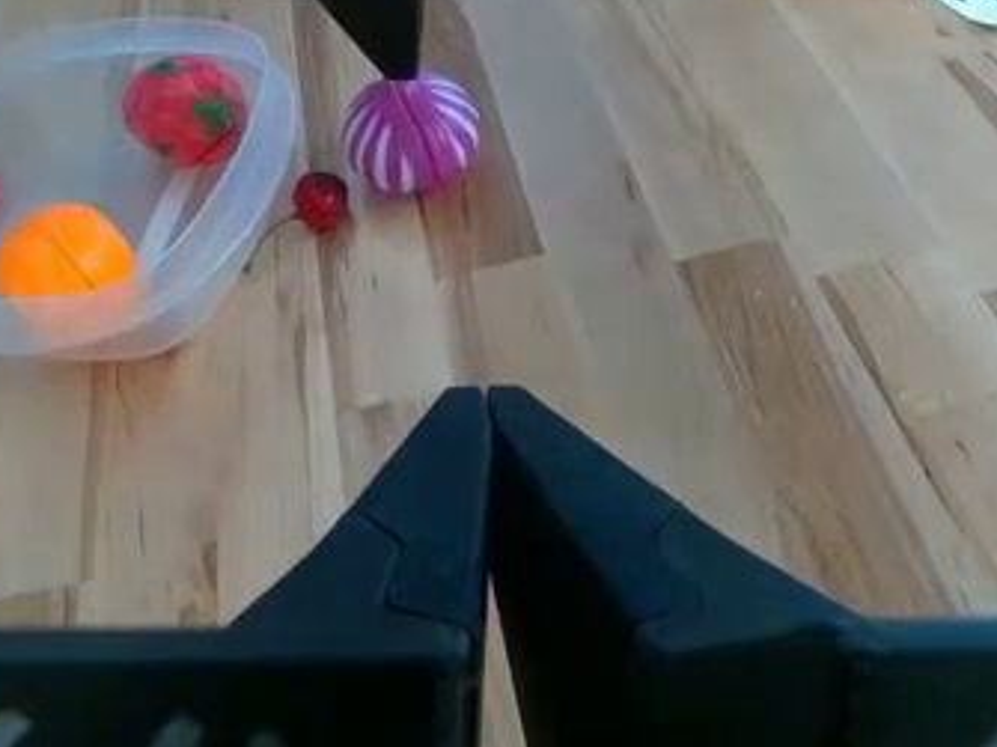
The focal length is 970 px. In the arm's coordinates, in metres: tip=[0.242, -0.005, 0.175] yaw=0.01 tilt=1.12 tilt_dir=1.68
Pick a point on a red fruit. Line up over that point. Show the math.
Red fruit: at (183, 108)
Spot straight below the gripper: below the image
Gap right in the image: about -0.139 m
Gap up in the image: about 0.275 m
Image right, in the arm's axes = (cos(yaw), sin(yaw)) = (cos(0.01), sin(0.01)) = (1.000, 0.010)
Image up, in the arm's axes = (-sin(yaw), cos(yaw)) = (-0.010, 1.000)
Move = gap right * image right + gap up * image up = -0.139 * (1.000, 0.010) + 0.275 * (-0.010, 1.000) = (-0.142, 0.274) m
Goal = tip + move = (0.242, -0.005) + (-0.142, 0.274) = (0.100, 0.269) m
Distance to move = sqrt((-0.142)^2 + 0.274^2) = 0.309 m
Already lined up (within 0.02 m)? 0.309 >= 0.02, so no
